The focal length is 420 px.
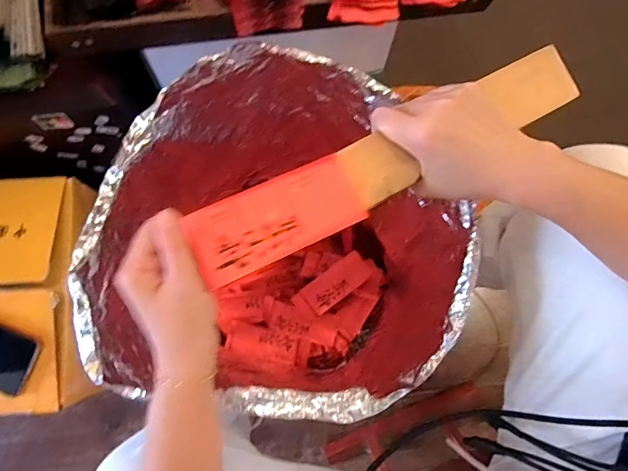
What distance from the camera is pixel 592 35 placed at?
122.0 centimetres

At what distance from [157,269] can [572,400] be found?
39.5 centimetres

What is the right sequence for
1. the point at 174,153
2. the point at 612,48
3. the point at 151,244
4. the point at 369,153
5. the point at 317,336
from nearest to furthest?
the point at 151,244 < the point at 369,153 < the point at 174,153 < the point at 317,336 < the point at 612,48

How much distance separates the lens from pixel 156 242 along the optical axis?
28.5 centimetres

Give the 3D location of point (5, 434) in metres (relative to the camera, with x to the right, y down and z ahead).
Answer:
(-0.592, 0.381, 0.780)

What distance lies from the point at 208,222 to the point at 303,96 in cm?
27.4

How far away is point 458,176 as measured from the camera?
0.315m

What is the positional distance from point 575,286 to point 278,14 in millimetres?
351

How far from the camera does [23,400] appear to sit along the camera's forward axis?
499 mm

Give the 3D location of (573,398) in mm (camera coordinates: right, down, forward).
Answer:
(244, 154, 408)

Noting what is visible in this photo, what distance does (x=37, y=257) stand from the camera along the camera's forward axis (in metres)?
0.515

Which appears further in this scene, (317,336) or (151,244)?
(317,336)

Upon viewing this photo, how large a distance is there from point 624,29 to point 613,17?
42 mm

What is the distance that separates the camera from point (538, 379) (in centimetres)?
42.5

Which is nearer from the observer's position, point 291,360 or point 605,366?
point 605,366

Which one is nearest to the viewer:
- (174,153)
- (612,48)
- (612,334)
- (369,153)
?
(369,153)

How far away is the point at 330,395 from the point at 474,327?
570 millimetres

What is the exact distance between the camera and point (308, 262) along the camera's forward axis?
30.52 inches

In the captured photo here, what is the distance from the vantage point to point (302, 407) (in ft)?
1.209

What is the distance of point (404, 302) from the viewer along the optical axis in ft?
2.165

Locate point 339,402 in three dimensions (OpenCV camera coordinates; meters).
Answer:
(0.022, 0.148, 0.374)

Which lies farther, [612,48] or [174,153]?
[612,48]

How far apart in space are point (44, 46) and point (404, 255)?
522 mm
